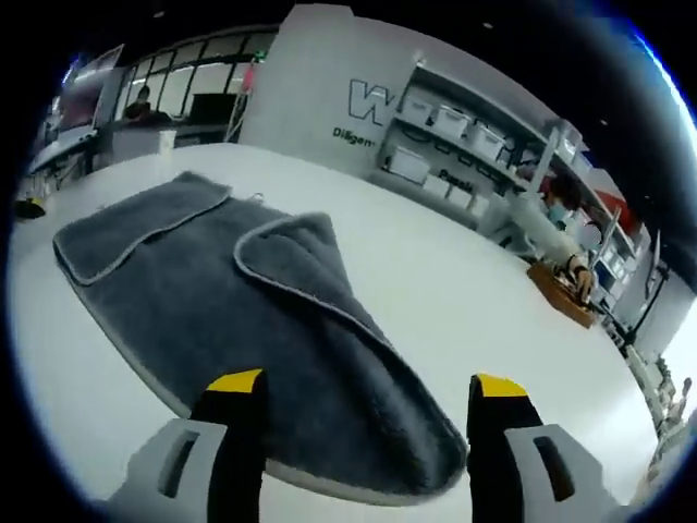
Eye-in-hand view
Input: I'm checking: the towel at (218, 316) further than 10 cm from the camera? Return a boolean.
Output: True
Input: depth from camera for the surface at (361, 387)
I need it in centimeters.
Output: Roughly 16.3 cm from the viewpoint.
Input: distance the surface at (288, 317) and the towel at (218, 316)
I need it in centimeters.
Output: My estimate is 6.6 cm.
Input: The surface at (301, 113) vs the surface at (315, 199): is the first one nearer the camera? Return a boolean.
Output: False
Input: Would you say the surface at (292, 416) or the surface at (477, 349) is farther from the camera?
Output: That's the surface at (477, 349).
